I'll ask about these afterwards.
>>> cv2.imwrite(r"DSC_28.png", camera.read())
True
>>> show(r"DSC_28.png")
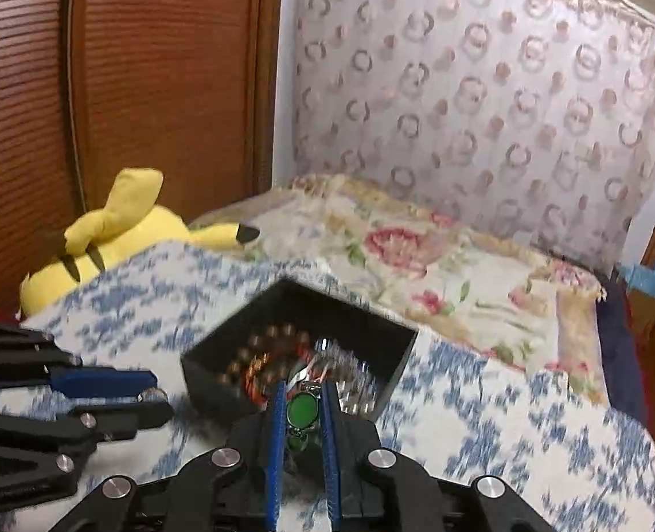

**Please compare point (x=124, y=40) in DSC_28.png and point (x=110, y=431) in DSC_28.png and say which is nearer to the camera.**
point (x=110, y=431) in DSC_28.png

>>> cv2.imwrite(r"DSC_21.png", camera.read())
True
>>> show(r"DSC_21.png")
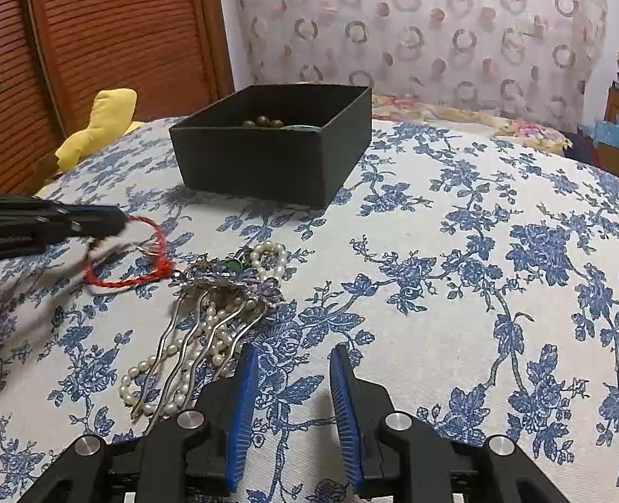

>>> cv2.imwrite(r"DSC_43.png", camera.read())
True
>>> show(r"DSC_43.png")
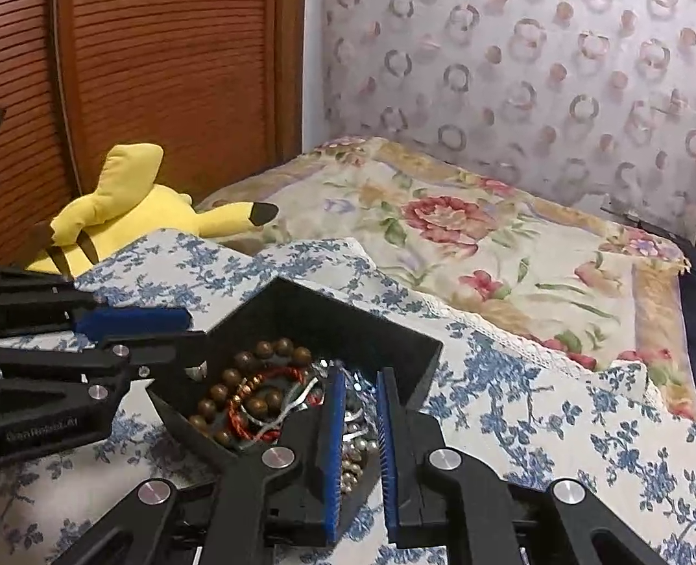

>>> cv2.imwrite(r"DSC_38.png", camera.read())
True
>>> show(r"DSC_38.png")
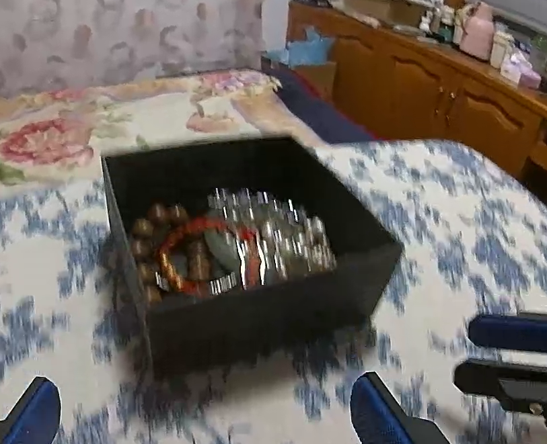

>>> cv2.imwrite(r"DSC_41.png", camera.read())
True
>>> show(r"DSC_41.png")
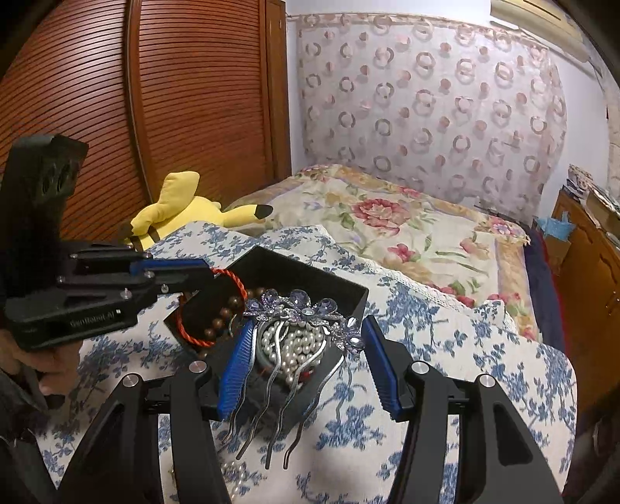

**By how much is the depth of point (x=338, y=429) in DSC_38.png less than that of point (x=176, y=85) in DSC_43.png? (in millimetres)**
709 mm

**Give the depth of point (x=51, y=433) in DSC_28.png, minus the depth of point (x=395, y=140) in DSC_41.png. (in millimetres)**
-1566 mm

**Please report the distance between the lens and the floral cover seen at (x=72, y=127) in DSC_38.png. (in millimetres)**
about 1009 mm

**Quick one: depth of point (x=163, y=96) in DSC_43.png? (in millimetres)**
about 859 mm

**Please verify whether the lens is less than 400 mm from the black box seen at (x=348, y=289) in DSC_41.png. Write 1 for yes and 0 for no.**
1

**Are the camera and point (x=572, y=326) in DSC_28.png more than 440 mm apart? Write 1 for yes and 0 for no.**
1

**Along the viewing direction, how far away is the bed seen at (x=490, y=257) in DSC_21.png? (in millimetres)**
about 185 mm

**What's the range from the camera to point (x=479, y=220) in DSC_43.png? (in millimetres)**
about 1079 mm

